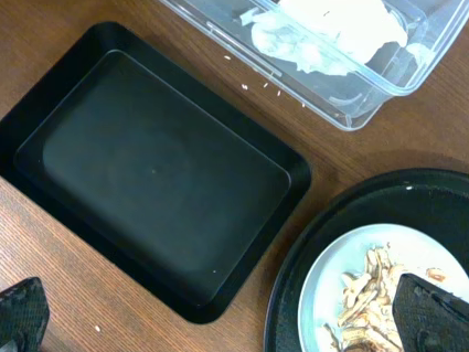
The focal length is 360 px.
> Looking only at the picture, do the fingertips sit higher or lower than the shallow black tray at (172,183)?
Lower.
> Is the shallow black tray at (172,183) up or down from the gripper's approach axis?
down
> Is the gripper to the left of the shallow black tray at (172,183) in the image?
No.
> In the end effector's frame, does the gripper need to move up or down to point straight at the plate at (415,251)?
down
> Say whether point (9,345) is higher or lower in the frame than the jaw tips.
Lower.
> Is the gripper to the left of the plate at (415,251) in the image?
Yes.
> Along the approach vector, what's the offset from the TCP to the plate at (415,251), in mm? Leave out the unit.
226
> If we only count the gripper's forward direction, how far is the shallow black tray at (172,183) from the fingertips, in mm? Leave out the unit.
258
